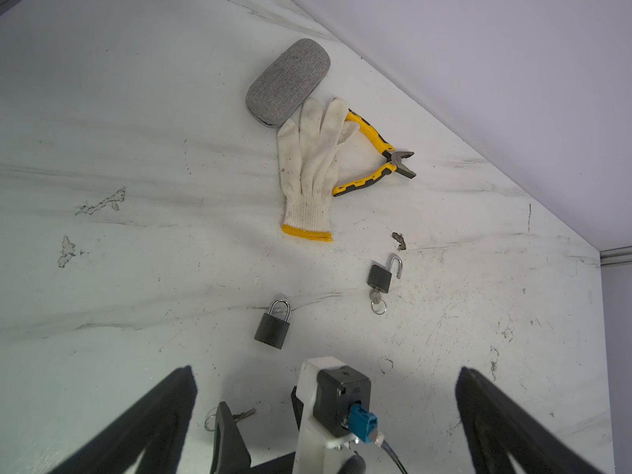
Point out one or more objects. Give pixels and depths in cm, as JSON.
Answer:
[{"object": "white glove", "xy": [308, 172], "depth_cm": 36.1}, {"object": "yellow-handled pliers", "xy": [388, 168], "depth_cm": 41.7}, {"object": "grey fabric case", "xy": [288, 81], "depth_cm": 35.9}]

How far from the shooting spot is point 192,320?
28.8 cm

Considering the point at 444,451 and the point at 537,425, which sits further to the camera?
the point at 444,451

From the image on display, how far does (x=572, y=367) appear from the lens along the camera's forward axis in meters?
0.504

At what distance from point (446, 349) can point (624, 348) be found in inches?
20.40

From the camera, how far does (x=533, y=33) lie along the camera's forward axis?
37.8 centimetres

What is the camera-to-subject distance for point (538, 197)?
590 mm

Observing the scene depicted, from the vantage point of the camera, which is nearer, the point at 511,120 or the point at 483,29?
the point at 483,29

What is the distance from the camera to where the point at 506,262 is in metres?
0.499

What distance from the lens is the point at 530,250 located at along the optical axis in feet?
1.770

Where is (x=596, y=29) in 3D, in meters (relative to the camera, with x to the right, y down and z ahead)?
(0.390, -0.269, 0.347)

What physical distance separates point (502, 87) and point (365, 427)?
0.544 meters

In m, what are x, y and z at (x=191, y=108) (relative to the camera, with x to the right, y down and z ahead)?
(-0.155, -0.151, 0.340)

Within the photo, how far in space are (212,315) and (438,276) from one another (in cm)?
33.9

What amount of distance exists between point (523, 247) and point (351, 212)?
0.404 metres

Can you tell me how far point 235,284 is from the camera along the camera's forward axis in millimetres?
312

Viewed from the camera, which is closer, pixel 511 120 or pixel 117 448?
pixel 117 448

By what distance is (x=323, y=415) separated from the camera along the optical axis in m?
0.182
